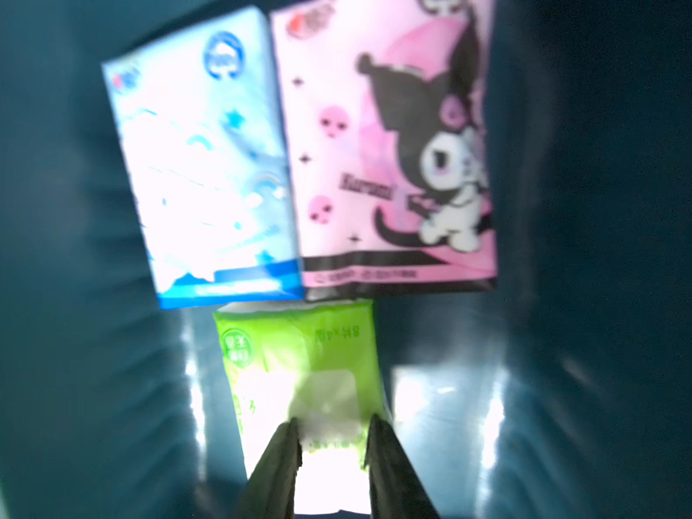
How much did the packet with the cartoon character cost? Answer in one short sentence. I can't tell its price from the photo.
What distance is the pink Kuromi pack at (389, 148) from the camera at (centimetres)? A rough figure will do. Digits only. 7
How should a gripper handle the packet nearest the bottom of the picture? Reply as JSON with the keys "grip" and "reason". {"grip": "gentle pinch across its sides", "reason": "it looks like a soft wrapper that could crumple or tear"}
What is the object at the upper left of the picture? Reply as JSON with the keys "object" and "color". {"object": "small soft packet", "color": "light blue and white"}
